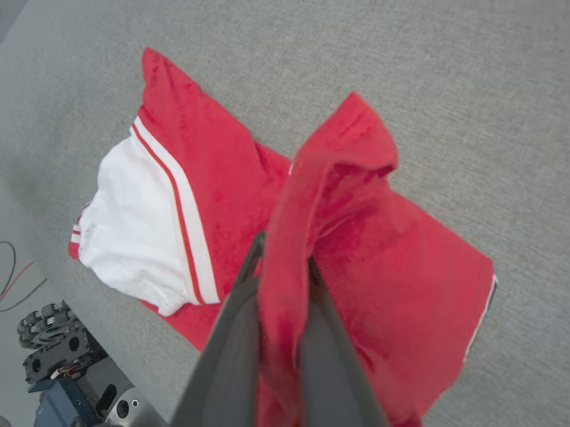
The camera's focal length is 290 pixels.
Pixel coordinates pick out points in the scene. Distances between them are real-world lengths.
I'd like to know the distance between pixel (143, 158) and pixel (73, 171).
12.7 cm

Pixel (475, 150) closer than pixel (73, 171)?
Yep

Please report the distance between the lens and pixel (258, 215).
19.3 cm

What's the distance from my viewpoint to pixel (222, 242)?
19.7 cm

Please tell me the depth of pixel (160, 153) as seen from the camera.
21.9 cm

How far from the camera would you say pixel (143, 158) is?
22.2 cm

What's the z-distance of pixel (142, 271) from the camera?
20.8 cm

